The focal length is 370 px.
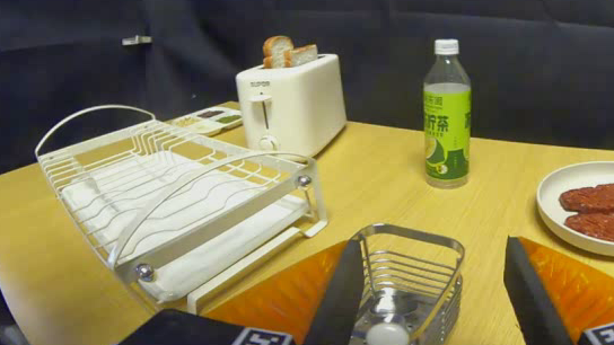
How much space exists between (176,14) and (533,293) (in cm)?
115.9

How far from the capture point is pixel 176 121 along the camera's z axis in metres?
0.82

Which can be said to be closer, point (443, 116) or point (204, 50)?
point (443, 116)

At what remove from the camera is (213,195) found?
505 mm

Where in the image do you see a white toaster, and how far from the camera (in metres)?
[292, 105], 0.526 metres

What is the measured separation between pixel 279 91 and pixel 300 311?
44.8cm

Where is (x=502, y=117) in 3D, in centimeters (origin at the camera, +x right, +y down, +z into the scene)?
(36.0, -11.0, 60.9)

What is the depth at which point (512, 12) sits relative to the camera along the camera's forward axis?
50.4cm

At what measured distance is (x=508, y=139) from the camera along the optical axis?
0.62 metres

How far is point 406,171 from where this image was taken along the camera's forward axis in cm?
50.5

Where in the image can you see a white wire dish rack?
(177, 206)

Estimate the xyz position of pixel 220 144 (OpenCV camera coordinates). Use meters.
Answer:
(-0.120, -0.038, 0.500)

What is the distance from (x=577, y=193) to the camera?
0.33 m

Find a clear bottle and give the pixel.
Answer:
(447, 127)

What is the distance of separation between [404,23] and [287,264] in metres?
0.54

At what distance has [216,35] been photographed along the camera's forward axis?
37.17 inches

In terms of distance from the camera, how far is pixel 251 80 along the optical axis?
1.735ft

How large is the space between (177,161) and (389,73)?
0.45m

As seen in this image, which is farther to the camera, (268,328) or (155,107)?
(155,107)

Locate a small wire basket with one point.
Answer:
(409, 302)

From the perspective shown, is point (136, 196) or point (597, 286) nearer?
point (597, 286)
